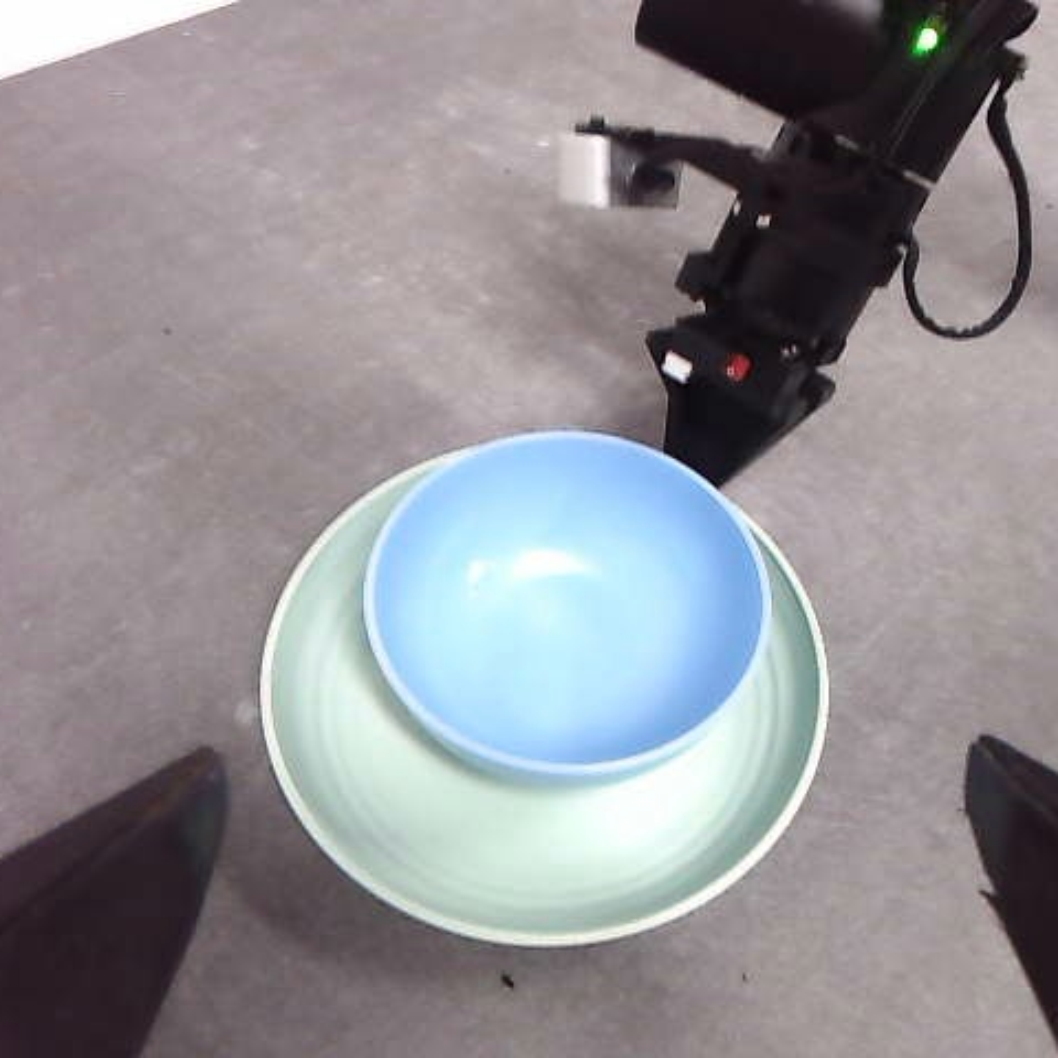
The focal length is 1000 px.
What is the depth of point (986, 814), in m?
0.114
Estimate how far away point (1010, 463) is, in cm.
47.2
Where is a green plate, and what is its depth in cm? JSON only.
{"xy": [543, 871], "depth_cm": 30.7}
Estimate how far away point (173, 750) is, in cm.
35.8
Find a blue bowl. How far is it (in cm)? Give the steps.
Location: (565, 598)
Edge pixels: (433, 735), (693, 475)
Apparent span = √((693 - 433)² + (735 - 475)²) = 368 px
Real span ≈ 13.0 cm
Depth = focal length · real span / apparent span = 1000 · 13.0 / 368 = 35.3 cm
